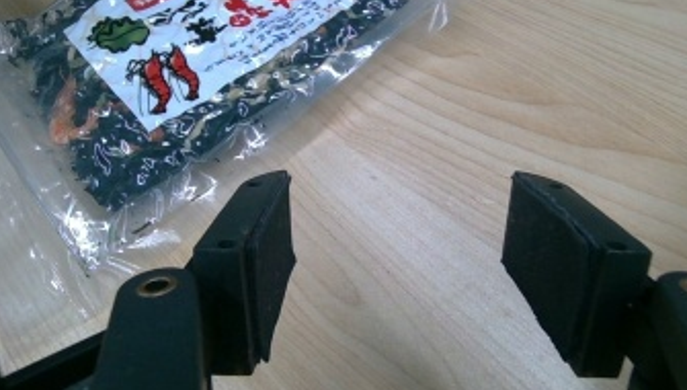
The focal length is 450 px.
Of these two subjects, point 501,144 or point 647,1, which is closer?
point 501,144

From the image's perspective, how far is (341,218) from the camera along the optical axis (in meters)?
0.171

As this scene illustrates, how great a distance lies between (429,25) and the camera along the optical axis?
0.764 ft

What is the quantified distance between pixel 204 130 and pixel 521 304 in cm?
13.8

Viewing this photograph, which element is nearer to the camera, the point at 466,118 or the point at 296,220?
the point at 296,220

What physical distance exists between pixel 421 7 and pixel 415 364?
7.10 inches

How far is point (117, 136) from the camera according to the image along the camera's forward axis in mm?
185

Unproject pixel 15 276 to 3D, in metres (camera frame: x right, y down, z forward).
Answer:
(-0.121, 0.030, 0.169)

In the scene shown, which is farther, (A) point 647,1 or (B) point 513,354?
(A) point 647,1

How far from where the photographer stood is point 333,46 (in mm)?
205

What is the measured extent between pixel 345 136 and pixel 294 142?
0.023 m

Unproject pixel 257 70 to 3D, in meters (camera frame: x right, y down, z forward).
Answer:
(-0.038, -0.055, 0.199)

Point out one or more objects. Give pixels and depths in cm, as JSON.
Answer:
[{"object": "packet", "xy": [181, 66], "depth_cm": 20.4}]

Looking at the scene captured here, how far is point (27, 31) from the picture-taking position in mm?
235

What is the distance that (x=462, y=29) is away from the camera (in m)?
0.229

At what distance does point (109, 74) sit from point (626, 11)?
0.856 ft

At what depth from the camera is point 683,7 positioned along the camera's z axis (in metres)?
0.227

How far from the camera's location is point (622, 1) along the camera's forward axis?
23.3 cm
